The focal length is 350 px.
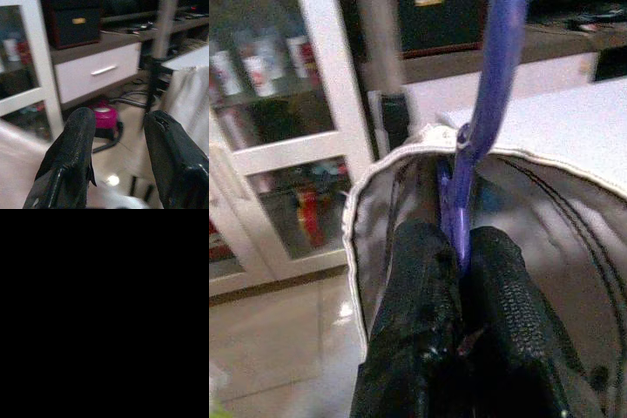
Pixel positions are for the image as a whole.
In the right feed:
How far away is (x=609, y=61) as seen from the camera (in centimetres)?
87.3

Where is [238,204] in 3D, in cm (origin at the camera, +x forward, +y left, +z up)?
(86.6, 43.4, 1.2)

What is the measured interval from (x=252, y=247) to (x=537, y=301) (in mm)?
1006

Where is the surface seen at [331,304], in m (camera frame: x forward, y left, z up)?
(1.011, 0.246, -0.272)

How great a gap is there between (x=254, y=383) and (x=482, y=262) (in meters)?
1.005

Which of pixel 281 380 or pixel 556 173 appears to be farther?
pixel 281 380

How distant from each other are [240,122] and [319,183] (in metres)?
0.230

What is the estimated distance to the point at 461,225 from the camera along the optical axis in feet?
0.263

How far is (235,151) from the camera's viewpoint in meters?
0.802

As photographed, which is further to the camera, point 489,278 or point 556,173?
point 556,173

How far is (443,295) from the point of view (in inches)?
2.45

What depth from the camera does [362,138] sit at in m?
0.829

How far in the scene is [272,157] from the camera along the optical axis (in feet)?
2.683

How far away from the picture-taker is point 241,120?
79.2cm

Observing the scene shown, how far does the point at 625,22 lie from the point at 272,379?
124.4 centimetres

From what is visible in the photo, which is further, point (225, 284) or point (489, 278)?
point (225, 284)

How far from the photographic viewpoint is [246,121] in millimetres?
795

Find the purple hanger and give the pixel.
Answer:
(484,96)
